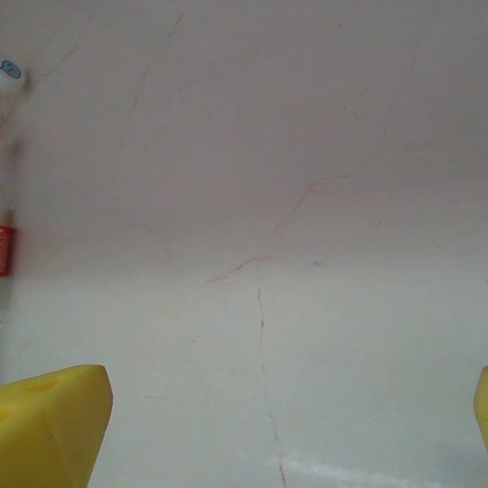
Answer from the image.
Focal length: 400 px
How close are the fingertips to the small white cap at (5, 71), distance-wise (cm)?
=> 40.5 centimeters
